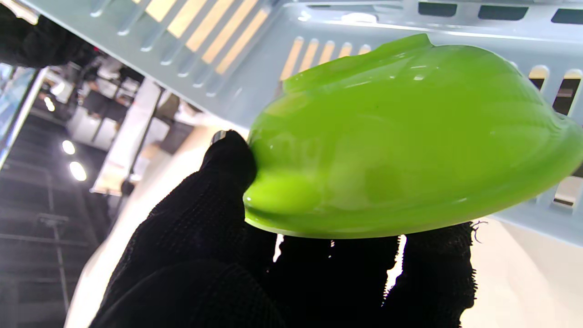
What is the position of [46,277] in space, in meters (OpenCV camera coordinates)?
(-2.663, 1.221, 2.750)

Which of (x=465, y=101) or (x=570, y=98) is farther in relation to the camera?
(x=570, y=98)

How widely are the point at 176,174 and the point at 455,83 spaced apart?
86.7 centimetres

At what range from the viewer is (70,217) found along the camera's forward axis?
12.387 ft

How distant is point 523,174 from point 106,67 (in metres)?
4.298

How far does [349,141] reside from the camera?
3.49 inches

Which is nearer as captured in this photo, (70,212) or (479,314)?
(479,314)

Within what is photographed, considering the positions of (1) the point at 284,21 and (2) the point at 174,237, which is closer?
(2) the point at 174,237

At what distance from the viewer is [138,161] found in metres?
1.481

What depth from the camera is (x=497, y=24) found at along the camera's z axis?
0.195 meters

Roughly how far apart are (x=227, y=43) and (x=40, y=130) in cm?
481.6

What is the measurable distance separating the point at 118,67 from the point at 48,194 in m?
2.365

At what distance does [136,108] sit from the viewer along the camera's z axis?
250.8cm

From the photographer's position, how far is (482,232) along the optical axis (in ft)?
0.988

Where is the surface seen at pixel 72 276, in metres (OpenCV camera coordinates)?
(-2.563, 1.309, 2.987)

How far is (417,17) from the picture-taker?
0.219m

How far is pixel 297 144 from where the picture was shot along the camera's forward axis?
0.096m

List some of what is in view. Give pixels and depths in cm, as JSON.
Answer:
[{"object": "bright green bowl", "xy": [401, 137], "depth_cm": 8.4}]
